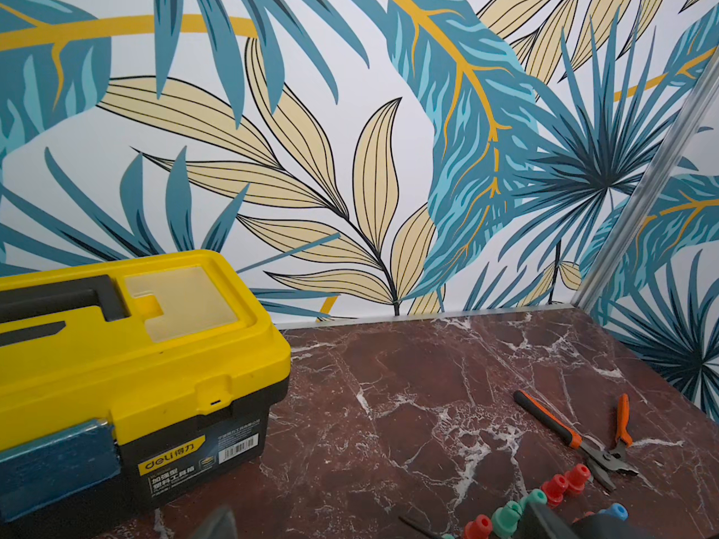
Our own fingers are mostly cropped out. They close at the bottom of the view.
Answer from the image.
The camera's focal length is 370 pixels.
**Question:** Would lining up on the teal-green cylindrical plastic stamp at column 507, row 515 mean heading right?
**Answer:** yes

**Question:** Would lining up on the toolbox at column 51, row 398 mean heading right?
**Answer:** no

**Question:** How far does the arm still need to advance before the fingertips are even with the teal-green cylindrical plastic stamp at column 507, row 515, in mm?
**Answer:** Along the tool axis, the teal-green cylindrical plastic stamp at column 507, row 515 sits beyond the tool tip by 209 mm.

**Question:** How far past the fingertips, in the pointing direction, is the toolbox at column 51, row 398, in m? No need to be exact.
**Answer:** Moving straight along its axis, the tool tip reaches the level of the toolbox at column 51, row 398 after 0.12 m.

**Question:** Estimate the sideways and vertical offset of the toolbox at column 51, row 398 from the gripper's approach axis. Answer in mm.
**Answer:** The in-plane displacement from the gripper axis to the toolbox at column 51, row 398 amounts to 207 mm to the left and 67 mm down.

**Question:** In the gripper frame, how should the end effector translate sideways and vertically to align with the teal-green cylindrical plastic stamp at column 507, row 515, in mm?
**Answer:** In the tool frame, pointing the fingers straight at the teal-green cylindrical plastic stamp at column 507, row 515 calls for a shift of 142 mm to the right and 291 mm down.

